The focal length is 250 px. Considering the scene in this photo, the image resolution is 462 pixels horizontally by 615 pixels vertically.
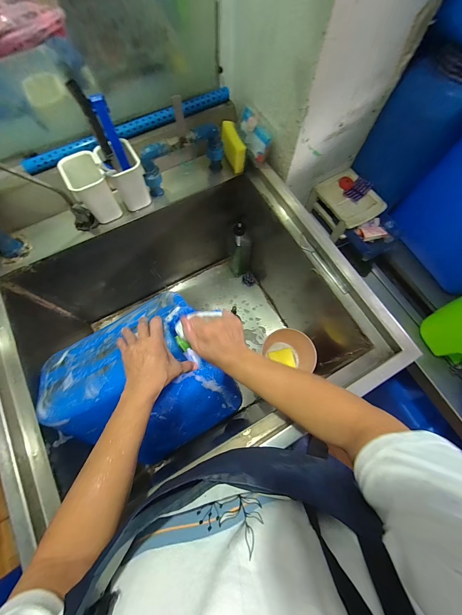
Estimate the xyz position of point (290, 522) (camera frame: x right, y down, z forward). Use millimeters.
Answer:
(46, 168, 196)

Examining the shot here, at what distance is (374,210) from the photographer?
0.69 m

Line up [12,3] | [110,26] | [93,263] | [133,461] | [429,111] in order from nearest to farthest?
1. [12,3]
2. [133,461]
3. [110,26]
4. [429,111]
5. [93,263]

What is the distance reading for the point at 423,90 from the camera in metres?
0.53

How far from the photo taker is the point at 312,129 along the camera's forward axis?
52.2cm

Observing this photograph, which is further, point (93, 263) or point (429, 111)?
point (93, 263)

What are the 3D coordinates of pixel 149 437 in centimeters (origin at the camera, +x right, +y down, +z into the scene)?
(-18.0, 28.7, 55.2)

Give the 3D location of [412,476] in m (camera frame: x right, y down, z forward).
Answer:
(0.151, 0.141, 0.209)

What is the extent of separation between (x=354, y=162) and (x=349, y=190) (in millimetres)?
89

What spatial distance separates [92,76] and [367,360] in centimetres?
84.5

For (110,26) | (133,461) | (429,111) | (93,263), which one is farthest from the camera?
(93,263)

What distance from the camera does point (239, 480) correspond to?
7.73 inches

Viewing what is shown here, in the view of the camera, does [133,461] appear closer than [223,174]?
Yes

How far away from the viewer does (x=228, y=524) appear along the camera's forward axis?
0.701ft

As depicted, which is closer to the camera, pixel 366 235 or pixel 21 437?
pixel 21 437

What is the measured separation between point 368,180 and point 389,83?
0.23 meters

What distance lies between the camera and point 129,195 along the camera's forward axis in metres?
0.56

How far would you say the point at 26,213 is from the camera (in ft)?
1.87

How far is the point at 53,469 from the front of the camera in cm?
42.1

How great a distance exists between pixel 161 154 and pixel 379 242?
60.6 cm

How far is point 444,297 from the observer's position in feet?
2.48

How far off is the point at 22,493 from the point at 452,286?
3.535ft

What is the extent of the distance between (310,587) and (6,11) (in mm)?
407
